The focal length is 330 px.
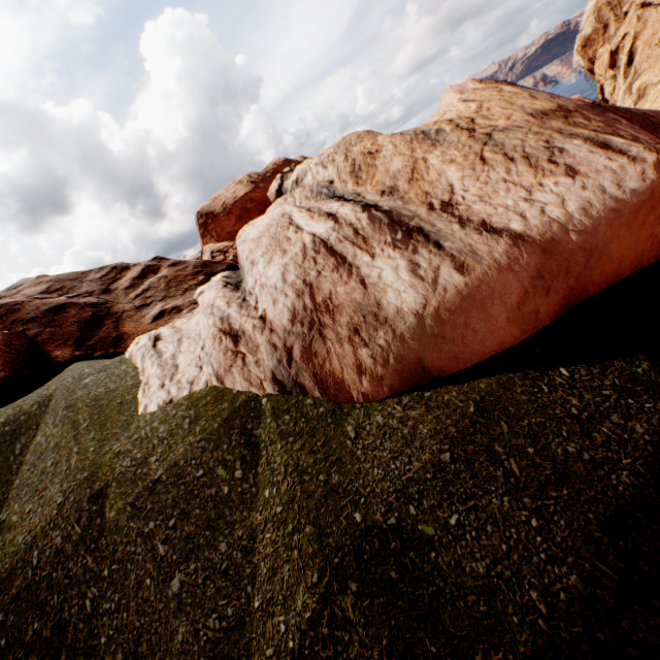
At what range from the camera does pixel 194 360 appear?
4398 mm

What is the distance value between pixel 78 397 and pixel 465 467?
194 inches

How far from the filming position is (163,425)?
3.76 m

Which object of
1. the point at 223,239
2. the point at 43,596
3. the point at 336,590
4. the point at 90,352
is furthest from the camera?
the point at 223,239

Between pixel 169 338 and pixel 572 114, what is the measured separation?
255 inches

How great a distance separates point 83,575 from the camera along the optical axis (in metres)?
3.12

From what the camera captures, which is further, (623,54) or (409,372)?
(623,54)

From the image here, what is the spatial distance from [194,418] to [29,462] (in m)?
2.37

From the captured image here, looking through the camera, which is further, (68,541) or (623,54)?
(623,54)

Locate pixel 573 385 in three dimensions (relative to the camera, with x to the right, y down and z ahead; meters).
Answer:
(2.24, 0.51, 3.03)

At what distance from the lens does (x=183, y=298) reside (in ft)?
22.0

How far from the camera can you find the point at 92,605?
9.86 feet

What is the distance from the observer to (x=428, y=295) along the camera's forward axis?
348 centimetres

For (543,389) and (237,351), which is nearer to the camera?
(543,389)

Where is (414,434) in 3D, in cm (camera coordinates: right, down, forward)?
(77, 96, 302)

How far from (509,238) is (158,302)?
6304mm

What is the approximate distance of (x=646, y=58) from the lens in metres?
25.5

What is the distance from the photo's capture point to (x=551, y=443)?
2787 millimetres

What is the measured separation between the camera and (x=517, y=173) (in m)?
3.89

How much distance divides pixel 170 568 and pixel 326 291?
9.94ft

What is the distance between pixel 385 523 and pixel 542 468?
1364mm

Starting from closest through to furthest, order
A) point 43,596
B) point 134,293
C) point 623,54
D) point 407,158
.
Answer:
point 43,596
point 407,158
point 134,293
point 623,54

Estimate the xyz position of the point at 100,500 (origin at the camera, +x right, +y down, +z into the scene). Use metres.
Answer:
(-2.35, 1.75, 3.38)
